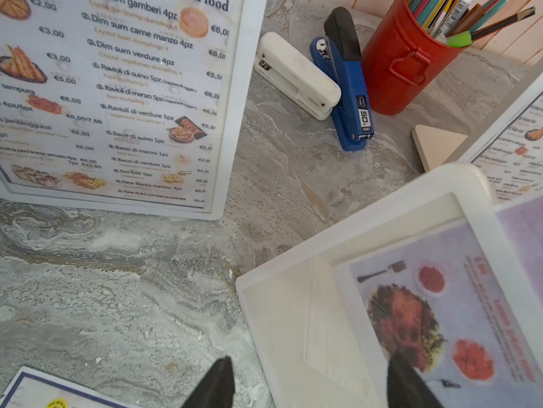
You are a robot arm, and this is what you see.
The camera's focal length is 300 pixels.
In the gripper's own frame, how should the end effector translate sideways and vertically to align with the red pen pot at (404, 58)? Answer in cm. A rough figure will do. Right 10 cm; up 7 cm
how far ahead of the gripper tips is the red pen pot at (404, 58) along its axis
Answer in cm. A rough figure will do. About 28 cm
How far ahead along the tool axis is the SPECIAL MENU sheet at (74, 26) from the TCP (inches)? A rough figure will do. About 4 in
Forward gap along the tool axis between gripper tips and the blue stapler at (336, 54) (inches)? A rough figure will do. About 12 in
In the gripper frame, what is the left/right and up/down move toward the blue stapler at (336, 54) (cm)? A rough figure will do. Right 3 cm; up 7 cm
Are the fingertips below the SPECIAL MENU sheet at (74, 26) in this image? Yes
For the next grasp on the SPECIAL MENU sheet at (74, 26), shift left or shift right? Left
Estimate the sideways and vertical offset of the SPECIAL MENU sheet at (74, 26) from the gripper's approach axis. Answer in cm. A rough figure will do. Left 11 cm; up 9 cm
